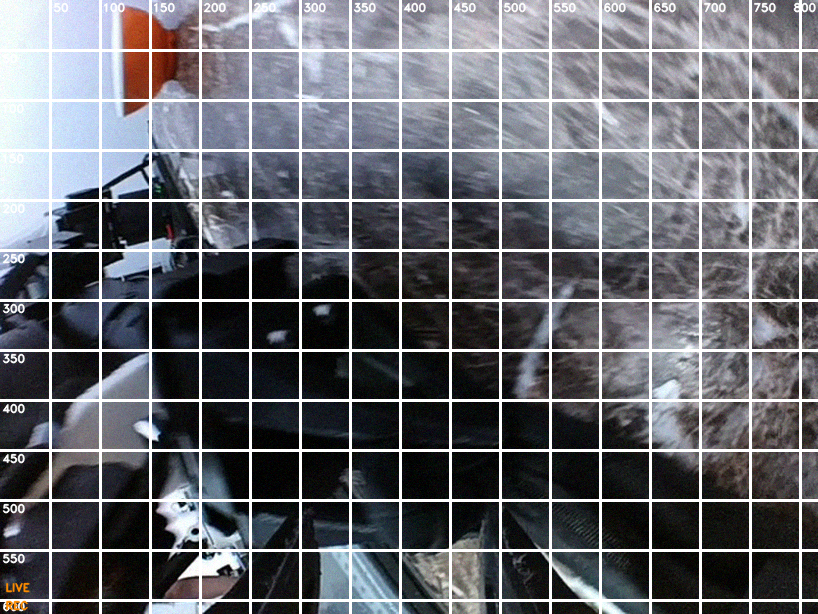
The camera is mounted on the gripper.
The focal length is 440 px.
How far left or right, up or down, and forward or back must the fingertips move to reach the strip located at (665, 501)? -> right by 59 millimeters, up by 15 millimeters, back by 9 millimeters
